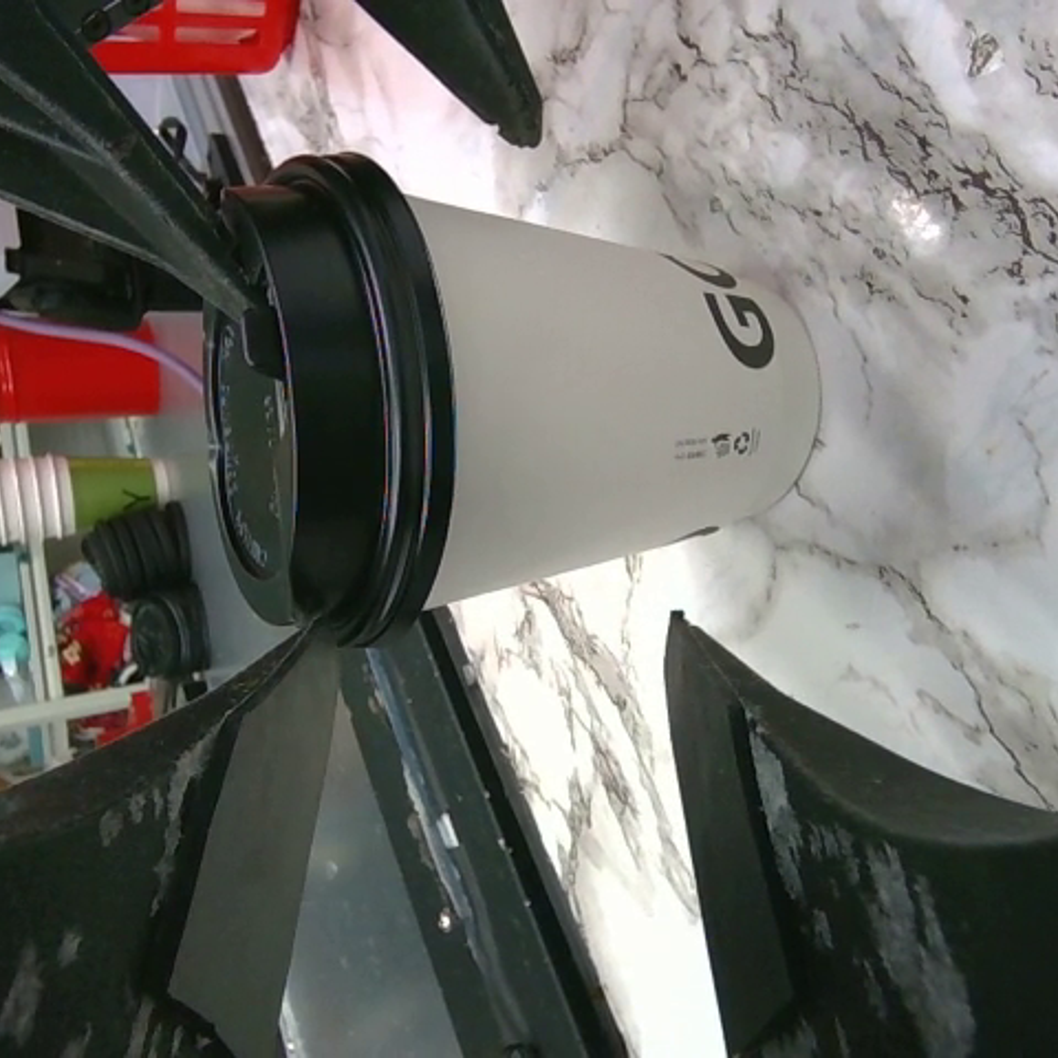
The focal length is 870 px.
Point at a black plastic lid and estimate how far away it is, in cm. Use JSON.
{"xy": [331, 406], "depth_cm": 13.1}
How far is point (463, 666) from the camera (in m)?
0.37
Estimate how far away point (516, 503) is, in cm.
14.7
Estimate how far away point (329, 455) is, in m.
0.13
